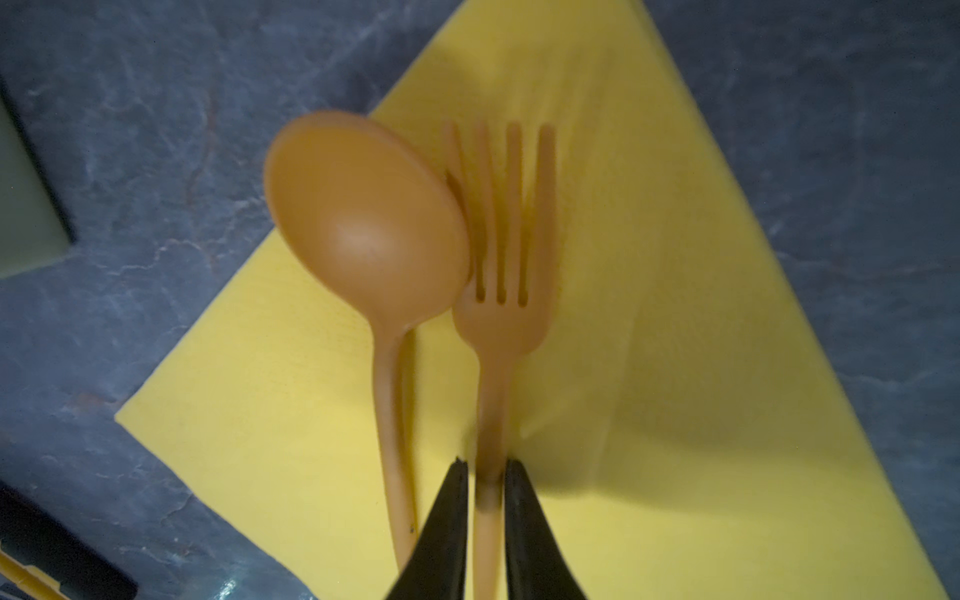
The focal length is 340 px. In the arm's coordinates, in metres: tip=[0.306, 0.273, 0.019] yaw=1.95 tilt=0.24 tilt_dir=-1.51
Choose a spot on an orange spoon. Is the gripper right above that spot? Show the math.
Orange spoon: at (364, 218)
Where the gripper would land: (481, 481)
Offset right in the picture: about -0.022 m
Offset up in the picture: about 0.070 m
Picture right, in the arm's axes = (cos(yaw), sin(yaw)) = (cos(1.95), sin(1.95)) = (-0.370, 0.929)
Picture up, in the arm's axes = (-sin(yaw), cos(yaw)) = (-0.929, -0.370)
Move = offset right * picture right + offset up * picture up = -0.022 * (-0.370, 0.929) + 0.070 * (-0.929, -0.370) = (-0.057, -0.046) m
Target = tip + move = (0.306, 0.273) + (-0.057, -0.046) = (0.249, 0.227) m
Length of the move = sqrt((-0.057)^2 + (-0.046)^2) = 0.073 m
Lined up (within 0.02 m)? 0.073 >= 0.02, so no
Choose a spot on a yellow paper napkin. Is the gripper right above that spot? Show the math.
Yellow paper napkin: at (675, 364)
Where the gripper would land: (481, 481)
Offset right in the picture: about 0.044 m
Offset up in the picture: about 0.040 m
Picture right, in the arm's axes = (cos(yaw), sin(yaw)) = (cos(1.95), sin(1.95)) = (-0.370, 0.929)
Picture up, in the arm's axes = (-sin(yaw), cos(yaw)) = (-0.929, -0.370)
Move = offset right * picture right + offset up * picture up = 0.044 * (-0.370, 0.929) + 0.040 * (-0.929, -0.370) = (-0.053, 0.026) m
Target = tip + move = (0.306, 0.273) + (-0.053, 0.026) = (0.253, 0.299) m
Length of the move = sqrt((-0.053)^2 + 0.026^2) = 0.059 m
Lined up (within 0.02 m)? 0.059 >= 0.02, so no
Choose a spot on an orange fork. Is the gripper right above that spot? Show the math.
Orange fork: at (499, 321)
Where the gripper would land: (481, 481)
Offset right in the picture: about 0.004 m
Offset up in the picture: about 0.048 m
Picture right, in the arm's axes = (cos(yaw), sin(yaw)) = (cos(1.95), sin(1.95)) = (-0.370, 0.929)
Picture up, in the arm's axes = (-sin(yaw), cos(yaw)) = (-0.929, -0.370)
Move = offset right * picture right + offset up * picture up = 0.004 * (-0.370, 0.929) + 0.048 * (-0.929, -0.370) = (-0.046, -0.014) m
Target = tip + move = (0.306, 0.273) + (-0.046, -0.014) = (0.260, 0.259) m
Length of the move = sqrt((-0.046)^2 + (-0.014)^2) = 0.048 m
Lined up (within 0.02 m)? 0.048 >= 0.02, so no
